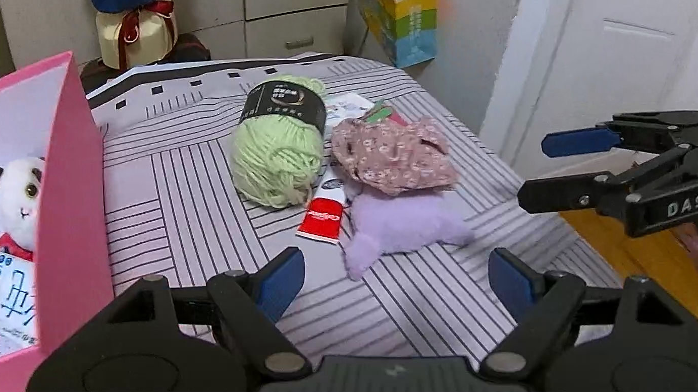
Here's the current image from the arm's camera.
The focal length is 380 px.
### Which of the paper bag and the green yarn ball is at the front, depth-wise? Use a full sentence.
Of the two, the paper bag and the green yarn ball, the one nearest the camera is the green yarn ball.

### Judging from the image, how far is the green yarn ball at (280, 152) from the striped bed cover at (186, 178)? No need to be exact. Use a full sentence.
The Euclidean distance from the green yarn ball to the striped bed cover measures 12 cm.

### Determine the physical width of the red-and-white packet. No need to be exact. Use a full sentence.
To grasp the red-and-white packet, the gripper must open about 3 cm.

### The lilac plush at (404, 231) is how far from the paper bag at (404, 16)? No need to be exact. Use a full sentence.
The distance of the paper bag from the lilac plush is about 59 cm.

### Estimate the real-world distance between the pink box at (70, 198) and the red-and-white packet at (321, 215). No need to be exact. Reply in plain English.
Straight-line distance, the pink box to the red-and-white packet: 19 cm.

